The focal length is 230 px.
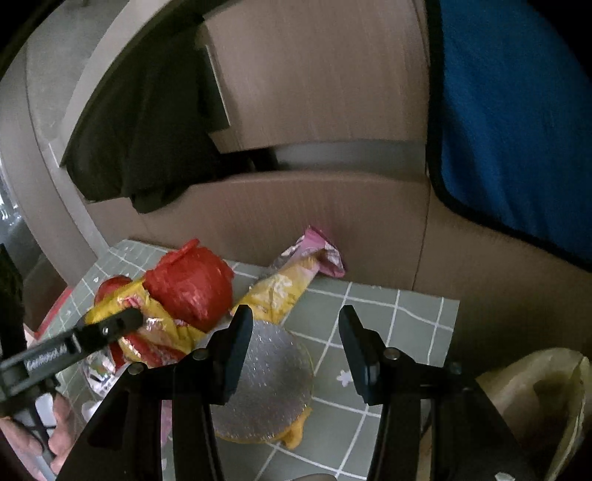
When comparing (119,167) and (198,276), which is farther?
(119,167)

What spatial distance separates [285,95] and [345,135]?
49 mm

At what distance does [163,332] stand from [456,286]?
0.853ft

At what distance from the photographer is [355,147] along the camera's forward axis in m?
0.14

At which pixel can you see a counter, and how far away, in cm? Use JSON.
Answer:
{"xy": [407, 333], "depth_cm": 16.3}

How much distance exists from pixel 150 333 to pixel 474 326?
1.059 feet

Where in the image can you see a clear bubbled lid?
(274,381)

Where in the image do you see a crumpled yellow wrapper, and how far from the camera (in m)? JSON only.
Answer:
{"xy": [278, 292], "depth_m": 0.196}

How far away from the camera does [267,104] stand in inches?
5.42

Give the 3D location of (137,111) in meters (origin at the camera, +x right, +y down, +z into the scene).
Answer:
(-0.166, -0.148, 0.162)

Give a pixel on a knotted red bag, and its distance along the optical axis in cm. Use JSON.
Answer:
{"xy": [192, 289], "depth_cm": 19.2}

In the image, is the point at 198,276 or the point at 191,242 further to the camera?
the point at 191,242

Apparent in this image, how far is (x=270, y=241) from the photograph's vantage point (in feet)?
0.77

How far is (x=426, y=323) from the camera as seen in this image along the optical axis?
0.17 meters

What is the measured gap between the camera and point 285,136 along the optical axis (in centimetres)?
15.1

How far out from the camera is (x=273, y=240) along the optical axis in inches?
9.10

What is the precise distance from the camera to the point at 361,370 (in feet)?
0.24

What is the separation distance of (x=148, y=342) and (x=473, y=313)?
12.02 inches

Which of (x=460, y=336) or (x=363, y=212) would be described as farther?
(x=460, y=336)

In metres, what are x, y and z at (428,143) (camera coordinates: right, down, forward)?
(0.077, -0.063, 0.104)

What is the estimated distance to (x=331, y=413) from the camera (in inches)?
5.09
